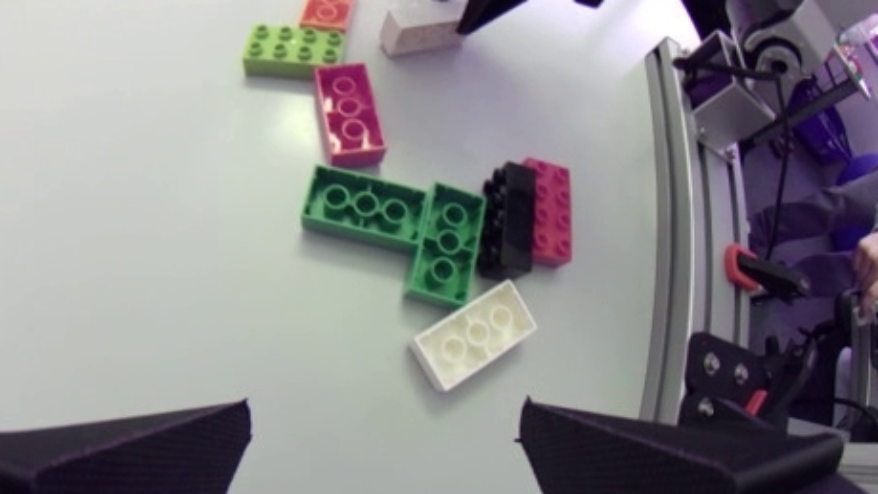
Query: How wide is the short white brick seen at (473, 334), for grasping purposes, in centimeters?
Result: ~3.3 centimeters.
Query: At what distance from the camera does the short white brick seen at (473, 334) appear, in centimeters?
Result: ~22.6 centimeters.
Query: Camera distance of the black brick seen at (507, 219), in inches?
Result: ~8.9 inches.
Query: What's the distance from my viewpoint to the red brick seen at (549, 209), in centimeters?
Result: ~24.5 centimeters.
